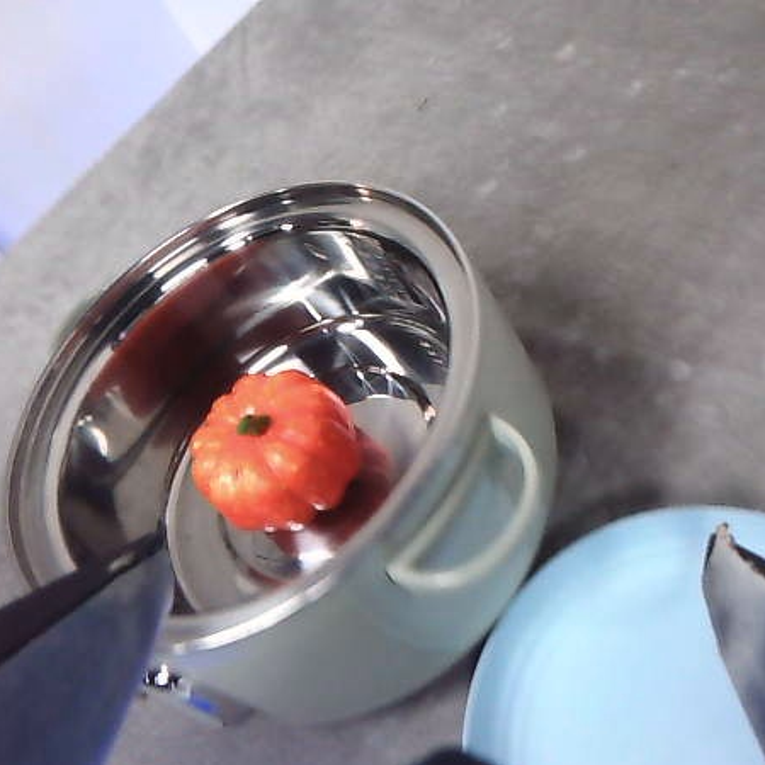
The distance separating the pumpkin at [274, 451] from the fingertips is 23.0 cm.
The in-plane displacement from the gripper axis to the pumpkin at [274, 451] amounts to 7.5 cm to the left and 7.4 cm down.
